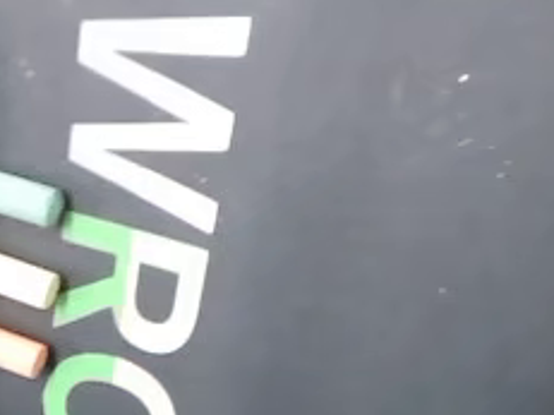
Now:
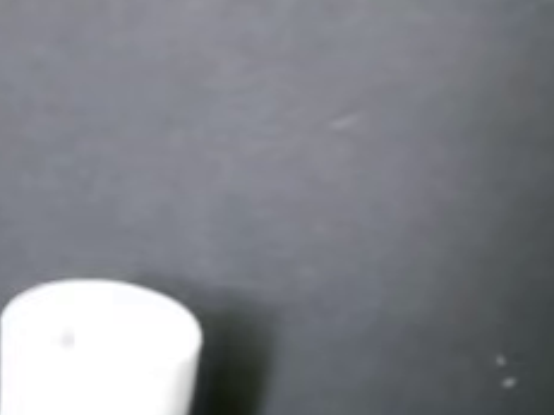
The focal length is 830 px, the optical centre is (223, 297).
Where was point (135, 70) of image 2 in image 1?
out of view
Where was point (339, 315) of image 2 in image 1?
out of view
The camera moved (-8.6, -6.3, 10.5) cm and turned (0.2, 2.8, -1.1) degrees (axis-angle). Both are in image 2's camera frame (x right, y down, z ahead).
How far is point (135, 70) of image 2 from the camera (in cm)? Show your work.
In image 1: out of view, so can't triangulate
Depth by eye ≈ 8.8 cm
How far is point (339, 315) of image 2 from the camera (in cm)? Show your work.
In image 1: out of view, so can't triangulate
Depth by eye ≈ 9.3 cm
